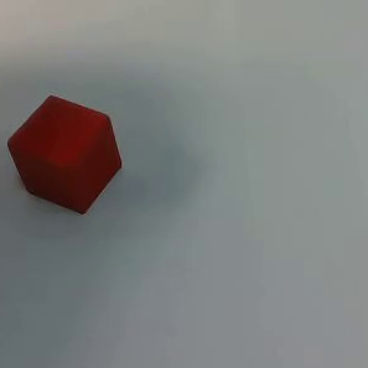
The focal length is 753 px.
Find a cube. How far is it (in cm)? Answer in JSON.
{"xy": [63, 153], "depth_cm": 47.2}
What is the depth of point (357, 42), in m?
0.594
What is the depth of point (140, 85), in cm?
58.6
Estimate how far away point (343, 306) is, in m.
0.437
